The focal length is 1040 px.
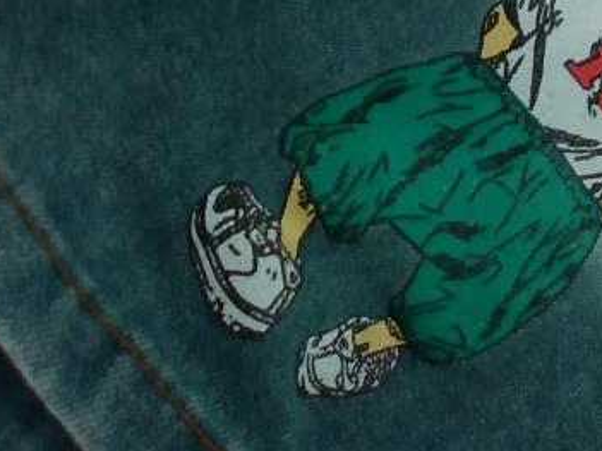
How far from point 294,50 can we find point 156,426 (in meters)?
0.076

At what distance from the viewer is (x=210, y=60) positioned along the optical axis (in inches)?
7.60

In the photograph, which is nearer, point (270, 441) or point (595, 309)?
point (270, 441)

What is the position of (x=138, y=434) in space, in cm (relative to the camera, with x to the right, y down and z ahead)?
(-2.7, 3.5, 17.2)

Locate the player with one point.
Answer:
[474,175]

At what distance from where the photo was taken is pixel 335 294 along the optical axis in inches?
7.77

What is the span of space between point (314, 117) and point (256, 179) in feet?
0.060

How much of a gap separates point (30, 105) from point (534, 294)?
0.108m

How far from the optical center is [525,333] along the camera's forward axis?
0.217m

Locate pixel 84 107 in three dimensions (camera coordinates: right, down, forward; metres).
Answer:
(-0.036, -0.020, 0.179)

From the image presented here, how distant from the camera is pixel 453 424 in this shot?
0.672 ft

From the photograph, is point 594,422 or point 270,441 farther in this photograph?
point 594,422

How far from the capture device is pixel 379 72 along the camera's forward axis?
0.696 ft

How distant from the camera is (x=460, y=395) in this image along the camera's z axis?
207 mm

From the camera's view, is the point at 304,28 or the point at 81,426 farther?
the point at 304,28

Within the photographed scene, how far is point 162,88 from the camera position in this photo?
188 mm

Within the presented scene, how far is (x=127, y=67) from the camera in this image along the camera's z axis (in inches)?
7.27
